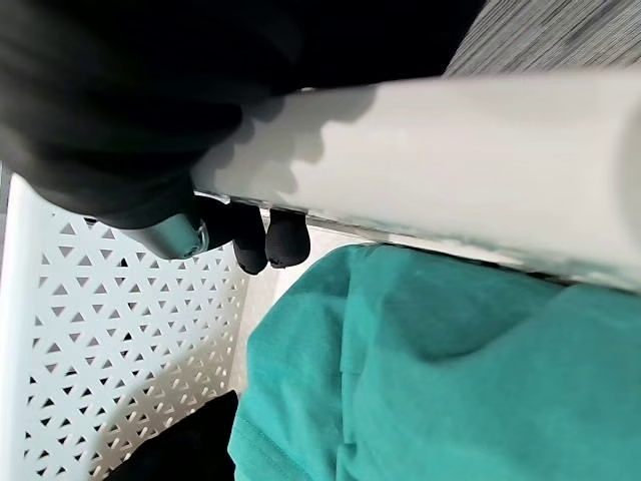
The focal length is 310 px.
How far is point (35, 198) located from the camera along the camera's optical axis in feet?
0.423

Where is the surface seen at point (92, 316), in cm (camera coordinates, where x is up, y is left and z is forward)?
(-3.1, 10.8, 16.1)

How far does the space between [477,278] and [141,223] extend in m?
0.093

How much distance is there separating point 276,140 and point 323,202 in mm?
15

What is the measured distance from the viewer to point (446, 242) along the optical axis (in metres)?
0.060

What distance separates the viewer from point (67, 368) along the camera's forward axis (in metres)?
0.157

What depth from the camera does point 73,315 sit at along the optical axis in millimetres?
153

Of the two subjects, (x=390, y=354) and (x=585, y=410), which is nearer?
(x=585, y=410)

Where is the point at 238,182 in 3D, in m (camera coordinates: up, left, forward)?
(0.017, 0.016, 0.075)

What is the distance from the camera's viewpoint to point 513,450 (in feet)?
0.235

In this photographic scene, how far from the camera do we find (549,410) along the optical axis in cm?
6.9

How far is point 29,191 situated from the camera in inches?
5.01

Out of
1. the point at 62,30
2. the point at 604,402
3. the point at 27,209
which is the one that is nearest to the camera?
the point at 62,30

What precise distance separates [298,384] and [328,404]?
0.014 m

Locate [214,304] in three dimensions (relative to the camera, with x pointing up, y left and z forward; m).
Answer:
(-0.034, 0.064, 0.224)

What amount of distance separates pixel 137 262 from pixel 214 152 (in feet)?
0.405

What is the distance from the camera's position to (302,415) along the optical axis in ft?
0.402

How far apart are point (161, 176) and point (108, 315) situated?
0.139 meters

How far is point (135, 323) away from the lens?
181mm

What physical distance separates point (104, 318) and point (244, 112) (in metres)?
0.152

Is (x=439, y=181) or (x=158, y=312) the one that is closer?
(x=439, y=181)

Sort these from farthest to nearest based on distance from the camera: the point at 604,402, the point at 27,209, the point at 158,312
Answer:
the point at 158,312 > the point at 27,209 > the point at 604,402
